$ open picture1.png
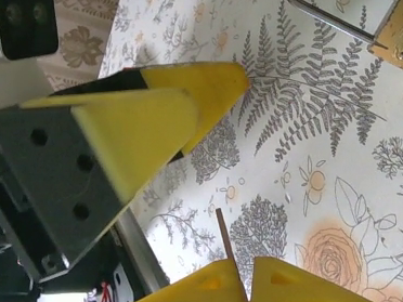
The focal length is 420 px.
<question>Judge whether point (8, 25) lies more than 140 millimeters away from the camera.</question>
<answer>yes</answer>
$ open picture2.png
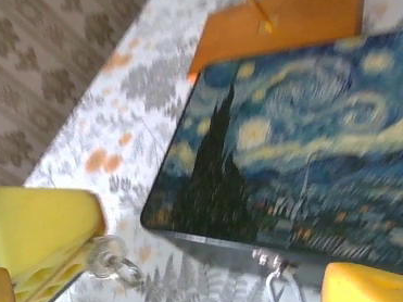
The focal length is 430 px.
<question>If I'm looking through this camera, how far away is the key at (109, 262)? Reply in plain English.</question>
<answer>It's 157 millimeters away.</answer>
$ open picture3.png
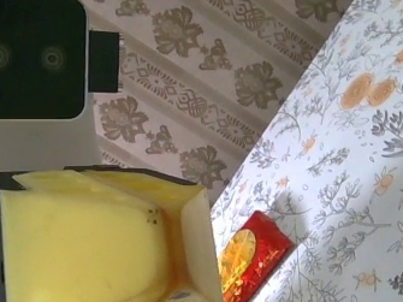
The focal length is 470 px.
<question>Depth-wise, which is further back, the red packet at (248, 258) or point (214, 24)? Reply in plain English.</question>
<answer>Point (214, 24) is deeper.</answer>
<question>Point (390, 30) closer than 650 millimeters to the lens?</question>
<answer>yes</answer>
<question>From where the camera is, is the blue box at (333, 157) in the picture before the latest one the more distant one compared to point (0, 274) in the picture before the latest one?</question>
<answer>yes</answer>
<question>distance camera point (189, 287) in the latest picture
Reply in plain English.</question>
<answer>Depth: 84 millimeters.</answer>
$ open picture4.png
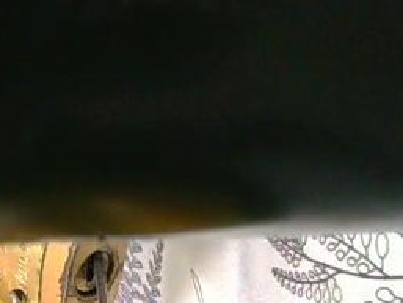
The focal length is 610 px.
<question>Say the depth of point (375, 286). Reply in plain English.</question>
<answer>About 84 millimeters.</answer>
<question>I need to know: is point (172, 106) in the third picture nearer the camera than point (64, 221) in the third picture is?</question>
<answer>no</answer>
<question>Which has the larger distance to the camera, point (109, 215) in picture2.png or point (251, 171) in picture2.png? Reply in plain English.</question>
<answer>Farther: point (109, 215) in picture2.png</answer>
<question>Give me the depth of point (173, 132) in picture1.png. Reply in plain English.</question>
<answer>It's 149 millimeters away.</answer>
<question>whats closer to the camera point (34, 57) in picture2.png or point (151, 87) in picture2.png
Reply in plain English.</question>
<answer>That's point (151, 87) in picture2.png.</answer>
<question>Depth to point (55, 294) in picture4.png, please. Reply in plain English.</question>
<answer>Around 98 millimeters.</answer>
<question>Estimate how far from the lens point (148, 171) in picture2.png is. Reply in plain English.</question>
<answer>About 521 millimeters from the camera.</answer>
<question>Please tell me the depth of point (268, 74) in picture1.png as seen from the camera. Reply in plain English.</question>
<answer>Around 272 millimeters.</answer>
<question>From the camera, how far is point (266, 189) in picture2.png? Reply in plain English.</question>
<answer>That's 304 millimeters.</answer>
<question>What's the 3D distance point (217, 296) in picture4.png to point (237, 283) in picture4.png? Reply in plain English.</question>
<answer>That's roughly 10 millimeters.</answer>
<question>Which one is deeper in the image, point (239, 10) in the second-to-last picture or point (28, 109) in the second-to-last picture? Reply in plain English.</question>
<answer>That's point (239, 10) in the second-to-last picture.</answer>
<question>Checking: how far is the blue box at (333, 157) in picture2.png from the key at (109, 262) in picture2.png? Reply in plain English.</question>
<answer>Just about 182 millimeters.</answer>
